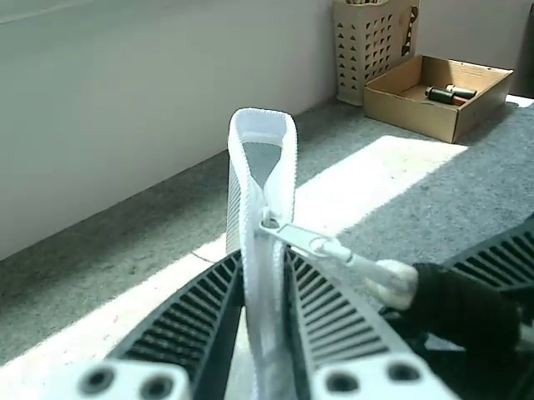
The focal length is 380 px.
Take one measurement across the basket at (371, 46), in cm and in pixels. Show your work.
Actual size ~ 13.5 cm
Edge pixels: (335, 53), (415, 53)
Size in pixels = 415 - 335 = 80 px
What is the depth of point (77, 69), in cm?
41.3
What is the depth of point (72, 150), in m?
0.447
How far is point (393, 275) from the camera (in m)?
0.109
